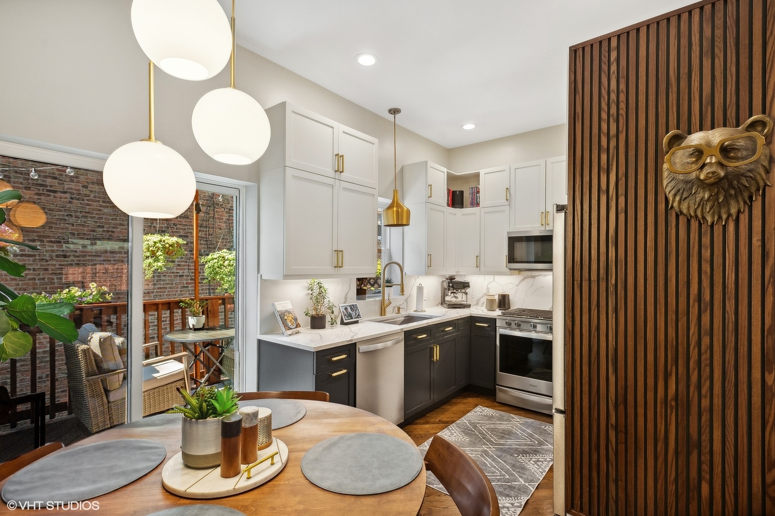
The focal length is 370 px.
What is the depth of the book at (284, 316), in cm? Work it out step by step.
Endpoints: (280, 301), (293, 334)
Real span ~ 27.0 cm
Span in the image = sqrt((293 - 280)**2 + (334 - 301)**2) = 35 px
Depth = focal length * real span / span in the image = 370 * 27.0 / 35 = 285.4 cm
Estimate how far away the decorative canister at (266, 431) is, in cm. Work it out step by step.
Endpoints: (265, 407), (264, 448)
Real span ~ 15.3 cm
Span in the image = sqrt((265 - 264)**2 + (448 - 407)**2) = 41 px
Depth = focal length * real span / span in the image = 370 * 15.3 / 41 = 138.1 cm
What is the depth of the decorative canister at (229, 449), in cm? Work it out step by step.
Endpoints: (232, 413), (230, 477)
Real span ~ 21.3 cm
Span in the image = sqrt((232 - 230)**2 + (477 - 413)**2) = 64 px
Depth = focal length * real span / span in the image = 370 * 21.3 / 64 = 123.1 cm
